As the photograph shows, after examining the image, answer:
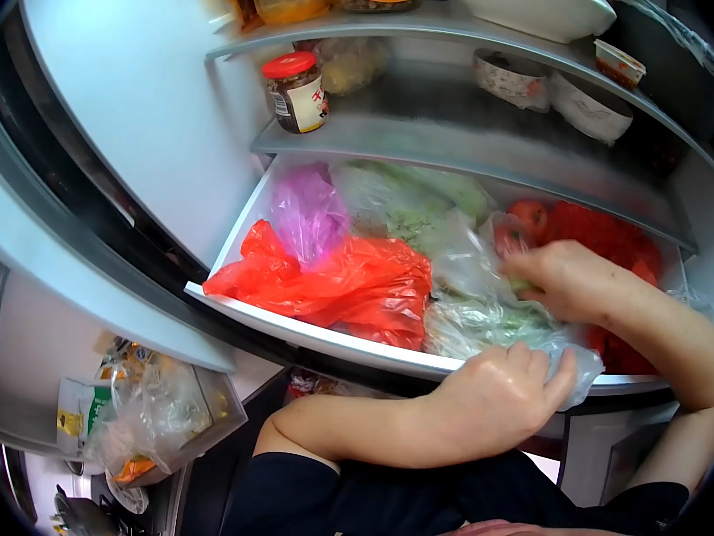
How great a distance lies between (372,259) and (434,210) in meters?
0.12

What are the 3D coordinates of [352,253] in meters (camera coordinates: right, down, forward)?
(-0.004, -0.013, 0.245)

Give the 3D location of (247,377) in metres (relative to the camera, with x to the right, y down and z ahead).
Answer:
(-0.236, 0.242, 0.532)

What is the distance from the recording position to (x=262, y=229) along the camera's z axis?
26.4 cm

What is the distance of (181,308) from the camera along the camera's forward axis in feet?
0.91

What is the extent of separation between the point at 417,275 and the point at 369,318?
0.07 m

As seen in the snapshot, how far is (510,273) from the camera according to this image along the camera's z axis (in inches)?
10.12

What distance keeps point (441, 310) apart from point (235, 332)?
1.000 feet

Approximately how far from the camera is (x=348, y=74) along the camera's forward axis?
0.33 meters

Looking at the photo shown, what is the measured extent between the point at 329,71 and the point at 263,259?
0.28 metres

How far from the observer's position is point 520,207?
1.174 ft

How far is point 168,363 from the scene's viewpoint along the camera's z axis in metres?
0.27

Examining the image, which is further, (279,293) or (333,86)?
(333,86)

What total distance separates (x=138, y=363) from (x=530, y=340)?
42.3 centimetres

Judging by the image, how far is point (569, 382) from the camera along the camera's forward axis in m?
0.14

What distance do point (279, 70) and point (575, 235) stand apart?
44.2 cm

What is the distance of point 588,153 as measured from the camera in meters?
0.26

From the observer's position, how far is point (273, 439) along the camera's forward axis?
25.1 cm

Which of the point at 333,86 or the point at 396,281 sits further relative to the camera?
the point at 333,86

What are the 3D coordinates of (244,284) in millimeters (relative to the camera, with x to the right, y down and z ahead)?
(-100, 15, 232)
